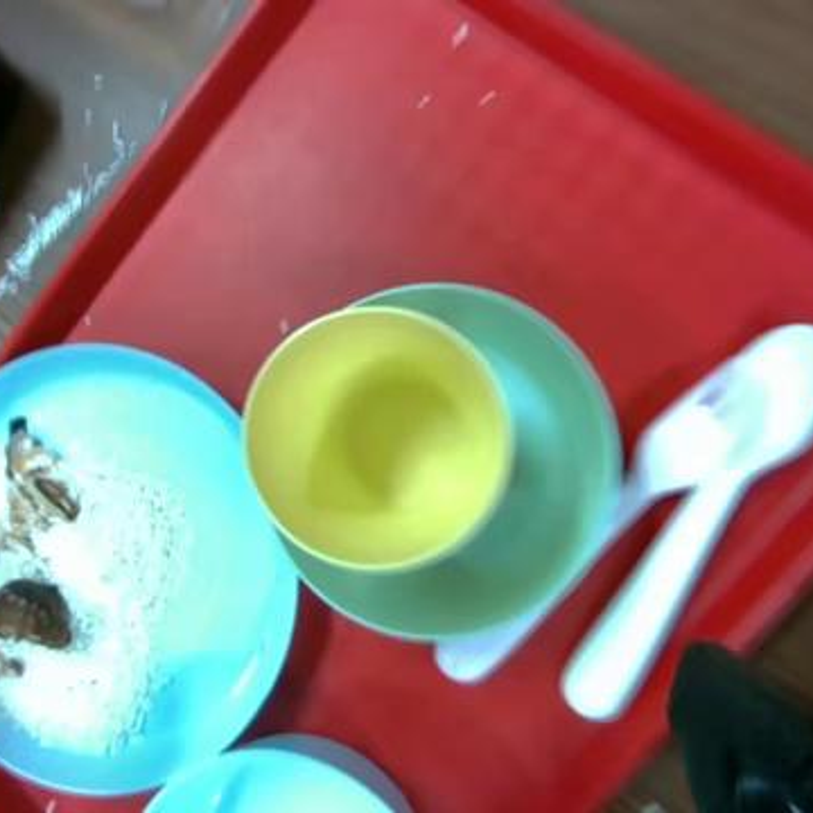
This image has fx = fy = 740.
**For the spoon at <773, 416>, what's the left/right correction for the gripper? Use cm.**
About 15.7 centimeters to the right.

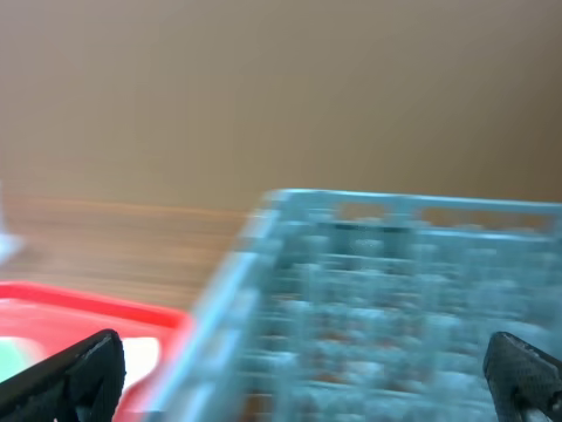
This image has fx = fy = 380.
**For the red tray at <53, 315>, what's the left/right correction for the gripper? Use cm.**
About 27.0 centimeters to the left.

